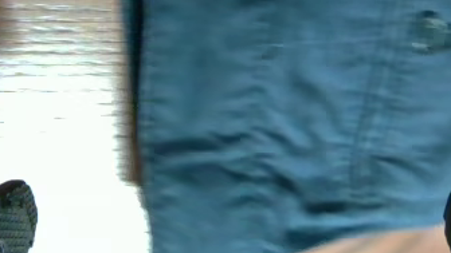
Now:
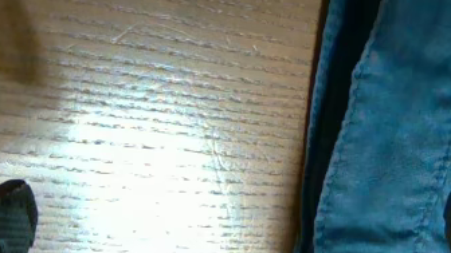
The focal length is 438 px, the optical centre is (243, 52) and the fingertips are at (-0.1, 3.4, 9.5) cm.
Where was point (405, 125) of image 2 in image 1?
[213, 30]
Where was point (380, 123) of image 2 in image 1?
[187, 31]
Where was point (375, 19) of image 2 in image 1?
out of view
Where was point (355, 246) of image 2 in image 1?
[187, 157]
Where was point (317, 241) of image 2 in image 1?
[145, 157]
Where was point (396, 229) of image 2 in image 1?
[228, 133]
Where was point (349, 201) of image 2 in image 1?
[173, 113]
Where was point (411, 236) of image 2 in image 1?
[244, 138]
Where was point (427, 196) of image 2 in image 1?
[251, 96]
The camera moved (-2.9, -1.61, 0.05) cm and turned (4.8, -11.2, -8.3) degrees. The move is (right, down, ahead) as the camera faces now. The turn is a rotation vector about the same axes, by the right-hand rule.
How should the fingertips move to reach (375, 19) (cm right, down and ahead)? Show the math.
In image 1: out of view, so can't triangulate
Estimated depth ≈ 12.7 cm
Right of the camera = (x − centre x) × depth ÷ focal length = (375 − 243) × 12.7 ÷ 438 = 3.8 cm
Down from the camera = (y − centre y) × depth ÷ focal length = (19 − 52) × 12.7 ÷ 438 = -1.0 cm
From the fingertips = (right, down, depth) − fingertips = (3.8, -1.0, 12.7) − (-0.1, 3.4, 9.5) = (3.9, -4.4, 3.2) cm
Between the fingers? no
